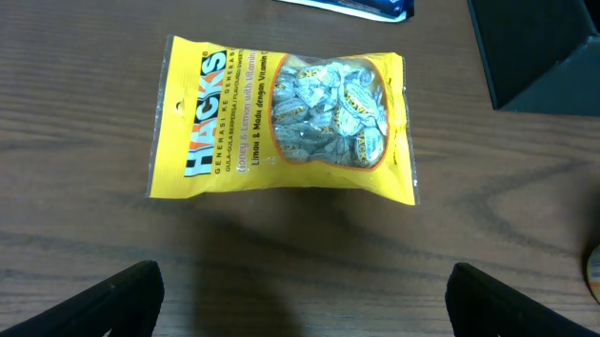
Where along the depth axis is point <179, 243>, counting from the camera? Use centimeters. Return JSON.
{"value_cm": 19.0}
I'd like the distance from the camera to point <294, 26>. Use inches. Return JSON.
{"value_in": 10.1}
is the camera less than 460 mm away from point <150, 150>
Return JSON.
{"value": true}
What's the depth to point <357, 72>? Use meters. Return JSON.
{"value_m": 0.201}
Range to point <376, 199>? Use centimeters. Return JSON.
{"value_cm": 21.0}
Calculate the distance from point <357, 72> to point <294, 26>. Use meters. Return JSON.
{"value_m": 0.090}
